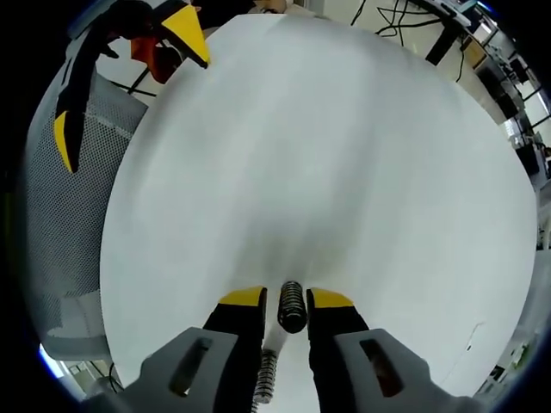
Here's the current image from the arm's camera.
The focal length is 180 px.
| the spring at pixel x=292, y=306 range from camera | 8.8 centimeters. |
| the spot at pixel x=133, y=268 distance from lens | 13.9 centimeters. |
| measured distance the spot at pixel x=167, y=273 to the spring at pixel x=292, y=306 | 12.4 centimeters. |
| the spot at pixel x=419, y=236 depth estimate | 13.7 centimeters. |
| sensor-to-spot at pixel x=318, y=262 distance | 13.7 centimeters. |
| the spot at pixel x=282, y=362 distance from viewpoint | 12.5 centimeters. |
